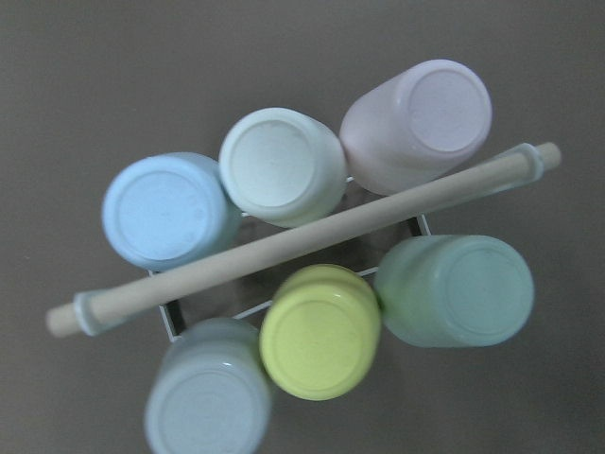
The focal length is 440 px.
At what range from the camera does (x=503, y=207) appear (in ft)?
1.322

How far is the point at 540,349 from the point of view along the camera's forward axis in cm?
39.7

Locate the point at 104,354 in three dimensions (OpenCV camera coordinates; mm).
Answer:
(-153, 96, 338)

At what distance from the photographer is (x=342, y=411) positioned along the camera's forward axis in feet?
1.195

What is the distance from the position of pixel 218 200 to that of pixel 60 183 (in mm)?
191

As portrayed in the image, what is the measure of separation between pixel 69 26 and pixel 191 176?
23.6cm

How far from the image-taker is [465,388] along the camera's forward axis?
0.383 m

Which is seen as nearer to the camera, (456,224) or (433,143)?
(433,143)

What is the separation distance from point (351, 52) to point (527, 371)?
32.6 centimetres

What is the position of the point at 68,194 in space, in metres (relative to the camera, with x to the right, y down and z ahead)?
(-0.183, -0.027, 0.342)

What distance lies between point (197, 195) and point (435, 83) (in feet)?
0.412

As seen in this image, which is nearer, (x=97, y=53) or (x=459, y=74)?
(x=459, y=74)

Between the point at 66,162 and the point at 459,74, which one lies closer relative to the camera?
the point at 459,74

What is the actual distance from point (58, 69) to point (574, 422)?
1.763 ft

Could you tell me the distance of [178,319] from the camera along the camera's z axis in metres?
0.342

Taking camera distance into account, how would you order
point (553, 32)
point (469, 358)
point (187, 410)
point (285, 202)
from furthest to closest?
1. point (553, 32)
2. point (469, 358)
3. point (285, 202)
4. point (187, 410)

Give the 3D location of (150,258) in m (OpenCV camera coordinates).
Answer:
(-0.074, 0.014, 0.215)

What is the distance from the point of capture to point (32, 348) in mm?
330

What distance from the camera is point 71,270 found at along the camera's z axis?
1.110ft

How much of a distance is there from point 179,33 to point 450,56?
0.796 feet

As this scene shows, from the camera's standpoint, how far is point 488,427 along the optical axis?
38.3 centimetres

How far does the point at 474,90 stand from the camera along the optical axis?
0.208 meters

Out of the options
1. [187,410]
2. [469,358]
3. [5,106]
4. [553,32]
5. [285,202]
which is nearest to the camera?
[187,410]
